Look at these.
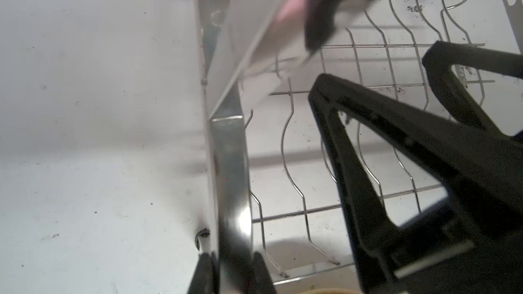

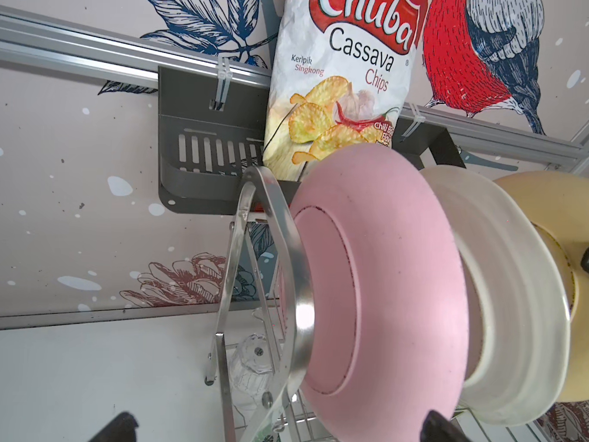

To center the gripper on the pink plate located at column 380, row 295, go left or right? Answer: right
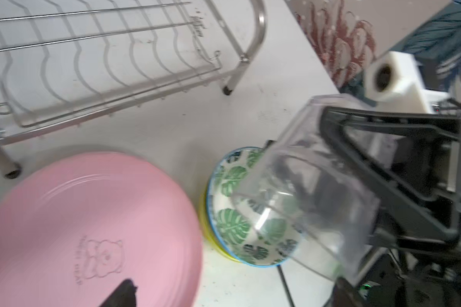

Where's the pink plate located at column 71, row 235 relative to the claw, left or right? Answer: Left!
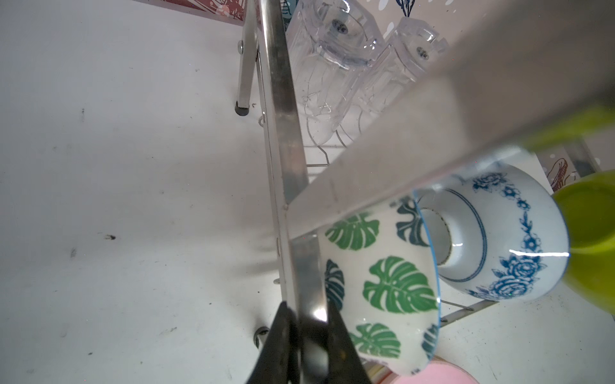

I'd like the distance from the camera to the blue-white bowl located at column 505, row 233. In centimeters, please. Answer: Approximately 14.7cm.
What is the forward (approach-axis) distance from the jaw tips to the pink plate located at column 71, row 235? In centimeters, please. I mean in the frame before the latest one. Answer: About 13.4cm.
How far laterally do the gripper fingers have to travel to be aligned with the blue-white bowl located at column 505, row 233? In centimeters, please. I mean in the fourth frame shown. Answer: About 13.7cm right, I think.
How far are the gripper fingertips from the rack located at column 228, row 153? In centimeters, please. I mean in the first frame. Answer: roughly 4.6cm
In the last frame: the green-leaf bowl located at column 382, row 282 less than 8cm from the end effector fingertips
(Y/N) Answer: Y.
